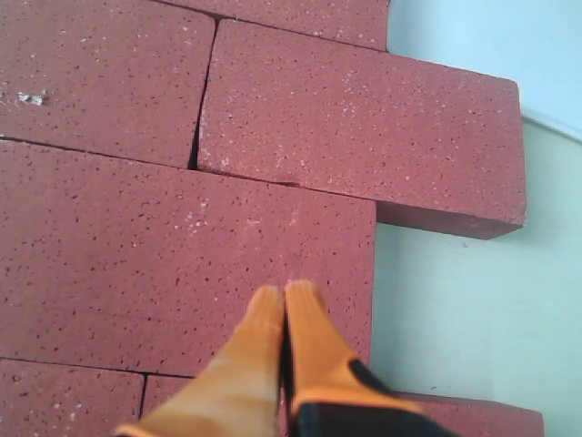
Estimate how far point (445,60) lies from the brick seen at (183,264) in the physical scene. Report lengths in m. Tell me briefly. I get 0.295 metres.
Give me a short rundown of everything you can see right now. Red, speckled bricks are laid in staggered rows across most of the view, with a pale greenish surface showing on the right. Two orange gripper fingers reach in from the bottom, and a whitish-blue area is visible in the top right corner.
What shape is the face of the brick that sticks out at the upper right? Its face is rectangular.
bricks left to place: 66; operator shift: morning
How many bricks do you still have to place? I still have 66 bricks to place.
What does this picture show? It shows orange gripper fingers in front of a staggered arrangement of red bricks, beside a pale surface.
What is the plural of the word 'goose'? The plural of 'goose' is 'geese'.
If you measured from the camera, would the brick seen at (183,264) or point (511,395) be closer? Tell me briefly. The nearer one is the brick seen at (183,264).
